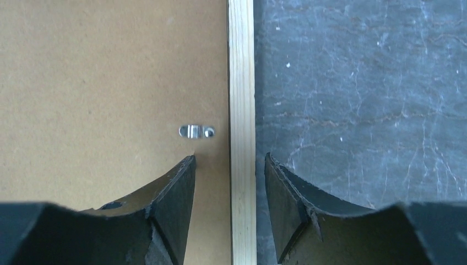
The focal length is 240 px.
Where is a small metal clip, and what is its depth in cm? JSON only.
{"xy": [191, 131], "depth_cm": 15.9}
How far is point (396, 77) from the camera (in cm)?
16.3
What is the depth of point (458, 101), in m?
0.163
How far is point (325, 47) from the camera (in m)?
0.163
